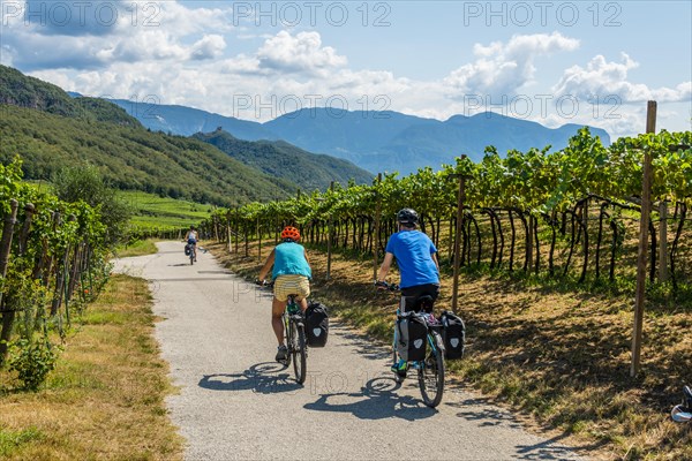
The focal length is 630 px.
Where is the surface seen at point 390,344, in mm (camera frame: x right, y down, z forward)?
(795, 2033, 11297)

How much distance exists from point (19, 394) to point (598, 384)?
22.7ft

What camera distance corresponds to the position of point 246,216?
161ft

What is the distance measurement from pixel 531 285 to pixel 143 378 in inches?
409

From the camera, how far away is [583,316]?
1173 centimetres

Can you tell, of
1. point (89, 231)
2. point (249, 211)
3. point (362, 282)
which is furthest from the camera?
point (249, 211)

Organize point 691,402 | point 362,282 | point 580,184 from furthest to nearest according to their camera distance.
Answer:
point 362,282 > point 580,184 > point 691,402

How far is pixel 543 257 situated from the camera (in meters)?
19.7

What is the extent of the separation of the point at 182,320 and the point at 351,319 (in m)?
3.86

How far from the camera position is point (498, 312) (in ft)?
43.9

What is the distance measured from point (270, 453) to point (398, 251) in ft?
9.98

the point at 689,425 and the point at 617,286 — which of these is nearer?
the point at 689,425

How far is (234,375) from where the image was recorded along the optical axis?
895 centimetres

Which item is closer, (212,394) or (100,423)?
(100,423)

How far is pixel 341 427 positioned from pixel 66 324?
27.1ft

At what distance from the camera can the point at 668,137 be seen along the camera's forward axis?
27.3 feet

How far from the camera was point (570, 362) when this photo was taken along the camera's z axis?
9.05 metres

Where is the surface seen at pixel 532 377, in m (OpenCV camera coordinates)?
(2.51, 1.98, 8.51)

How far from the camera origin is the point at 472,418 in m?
6.85

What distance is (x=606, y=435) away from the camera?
6215 mm

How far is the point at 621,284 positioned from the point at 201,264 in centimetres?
2730

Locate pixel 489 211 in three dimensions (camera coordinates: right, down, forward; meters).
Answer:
(4.82, -0.64, 21.20)
